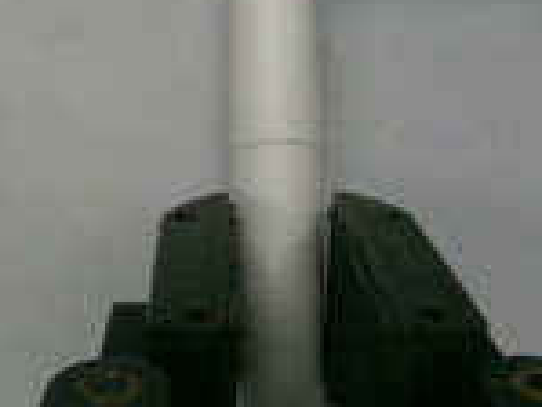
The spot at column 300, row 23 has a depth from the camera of 11.0cm.
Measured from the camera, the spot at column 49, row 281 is 11.4cm away.
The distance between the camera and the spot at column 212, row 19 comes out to 12.0cm.
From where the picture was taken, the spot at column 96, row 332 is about 11.3cm away.
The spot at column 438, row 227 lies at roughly 11.4cm from the camera.
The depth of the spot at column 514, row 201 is 11.5cm.
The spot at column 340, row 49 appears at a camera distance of 11.9cm.
